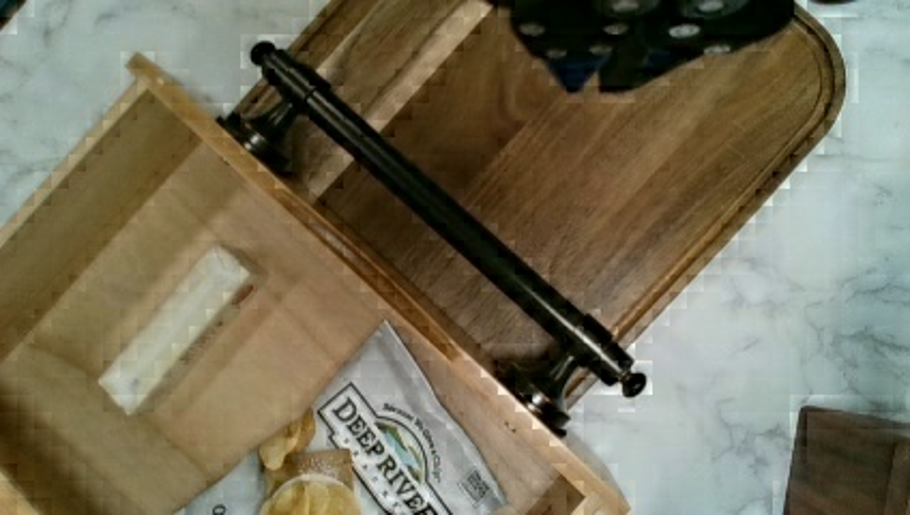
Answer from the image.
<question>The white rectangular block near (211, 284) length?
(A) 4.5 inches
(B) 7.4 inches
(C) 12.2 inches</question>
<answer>A</answer>
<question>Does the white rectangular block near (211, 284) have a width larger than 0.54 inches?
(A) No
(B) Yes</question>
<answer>B</answer>
